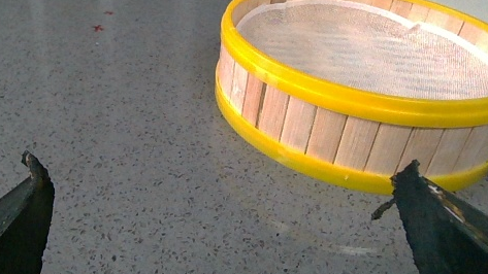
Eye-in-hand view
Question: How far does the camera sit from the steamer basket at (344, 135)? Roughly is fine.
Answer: Approximately 9 inches.

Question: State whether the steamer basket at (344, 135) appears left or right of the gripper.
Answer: Right.

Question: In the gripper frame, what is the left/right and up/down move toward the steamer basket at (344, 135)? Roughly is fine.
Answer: Right 3 inches / down 3 inches.

